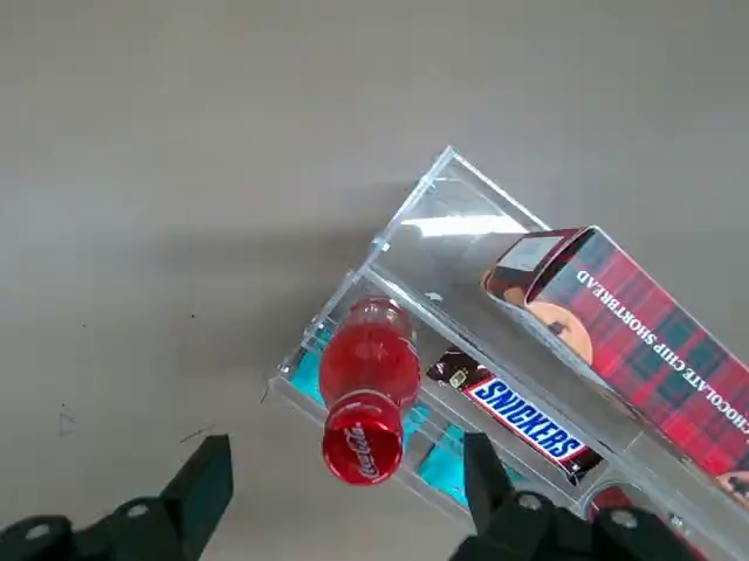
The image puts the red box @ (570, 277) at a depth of seventeen centimetres.
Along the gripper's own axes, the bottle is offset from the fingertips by one centimetre right, one centimetre up and four centimetres forward.
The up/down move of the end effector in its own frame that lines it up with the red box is five centimetres up.
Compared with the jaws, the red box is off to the right.
